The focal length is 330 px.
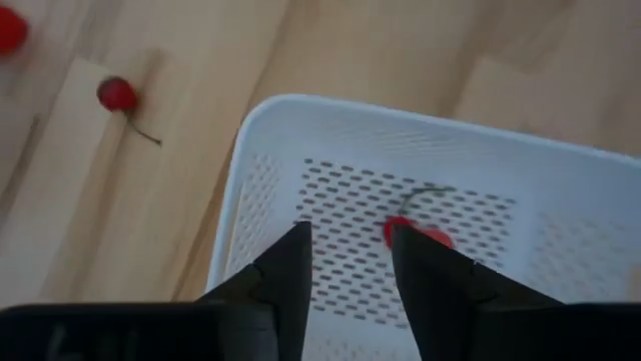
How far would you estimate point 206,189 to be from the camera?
235 millimetres

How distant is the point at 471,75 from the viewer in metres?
0.23

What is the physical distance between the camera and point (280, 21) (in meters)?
0.23

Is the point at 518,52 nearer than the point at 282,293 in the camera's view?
No

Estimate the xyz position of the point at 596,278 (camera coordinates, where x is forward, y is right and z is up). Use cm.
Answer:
(22.4, 19.1, -6.6)

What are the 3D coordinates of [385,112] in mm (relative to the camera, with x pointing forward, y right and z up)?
(147, 28, 32)

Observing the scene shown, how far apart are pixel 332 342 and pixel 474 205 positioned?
137 mm

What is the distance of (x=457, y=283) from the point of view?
66 mm

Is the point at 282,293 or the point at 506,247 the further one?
the point at 506,247

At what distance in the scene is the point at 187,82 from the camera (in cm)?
23.6

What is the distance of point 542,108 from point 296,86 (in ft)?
0.57

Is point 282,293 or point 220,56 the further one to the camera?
point 220,56

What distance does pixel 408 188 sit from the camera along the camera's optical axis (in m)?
0.23

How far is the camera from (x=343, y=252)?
228 mm

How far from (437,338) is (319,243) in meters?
0.16

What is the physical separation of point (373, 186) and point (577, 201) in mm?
142

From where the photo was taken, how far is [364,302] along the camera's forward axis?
0.23 metres

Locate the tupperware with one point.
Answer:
(262, 150)
